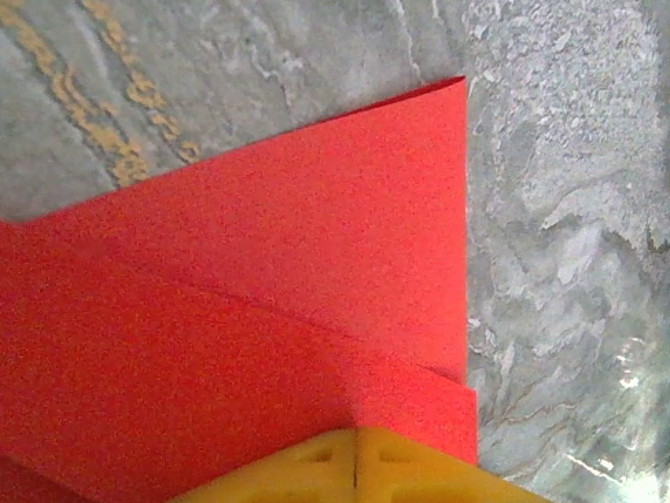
Question: What is the depth value of the spot at pixel (342,283)? Give it in centimetres.
Answer: About 7.7 centimeters.

Question: Distance of the spot at pixel (622,160) from the lens? Give it in centimetres.
Answer: About 14.6 centimeters.

Question: distance from the spot at pixel (608,458) to the spot at pixel (553,326)? Give it in centimetres.
Answer: About 12.8 centimeters.

Question: please estimate depth for the spot at pixel (400,462)
Give it in centimetres.
Answer: About 7.6 centimeters.

Question: Which is at less depth: the spot at pixel (217,410) or the spot at pixel (553,326)?
Answer: The spot at pixel (217,410).

Question: How much distance separates the camera from the spot at pixel (608,458)? Give it in centimetres.
Answer: About 23.2 centimeters.

Question: Please report the distance between the lens and the spot at pixel (295,437). Give it in centimetres.
Answer: About 7.8 centimeters.

